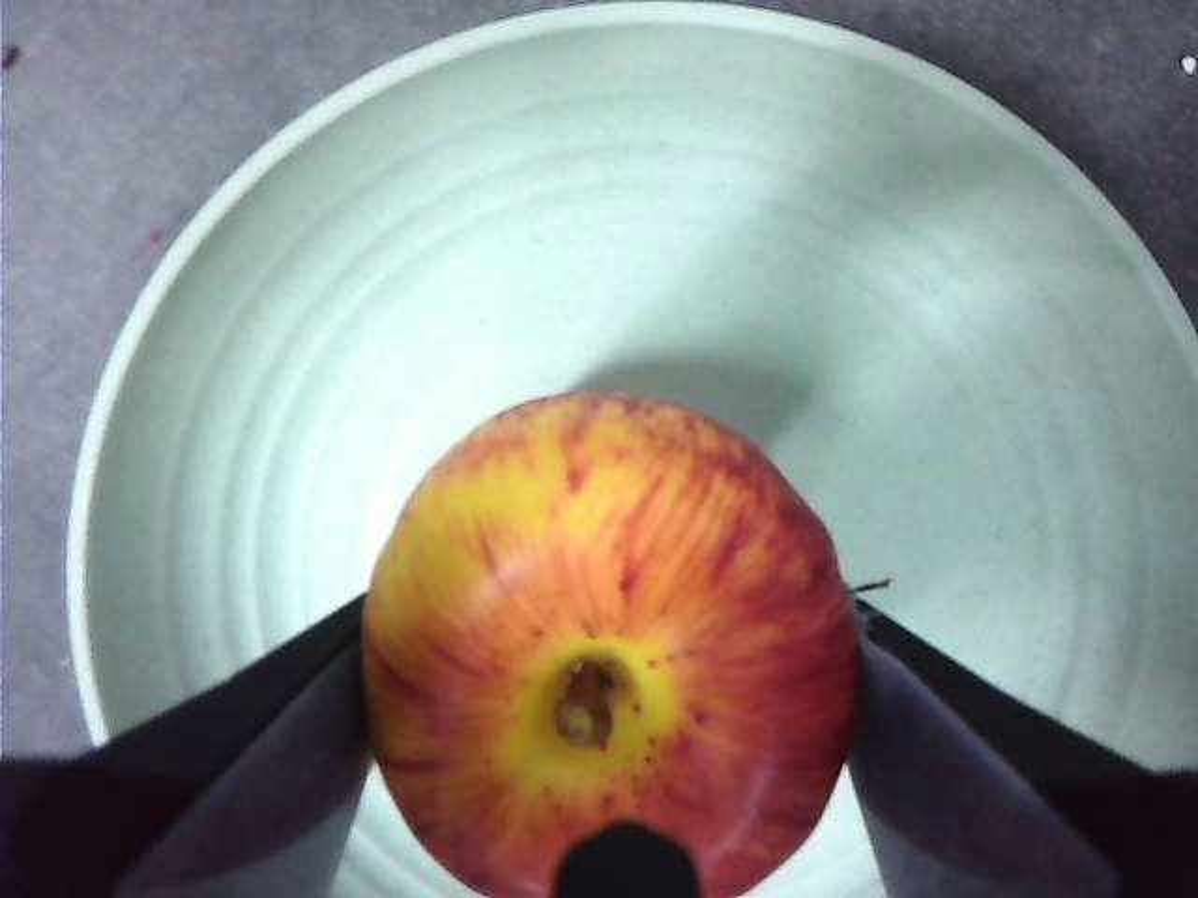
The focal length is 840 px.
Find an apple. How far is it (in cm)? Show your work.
Position in the image: (609, 631)
Opposite edges: (364, 646), (856, 642)
Span in pixels = √((856 − 364)² + (646 − 642)²) = 492 px
Real span ≈ 6.1 cm
Distance = focal length × real span ÷ span in pixels = 840 × 6.1 ÷ 492 = 10.4 cm
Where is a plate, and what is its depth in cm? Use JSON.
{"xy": [751, 216], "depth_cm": 15.1}
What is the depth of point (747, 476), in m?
0.10
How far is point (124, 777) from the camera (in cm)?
6.5
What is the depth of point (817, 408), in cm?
15.9
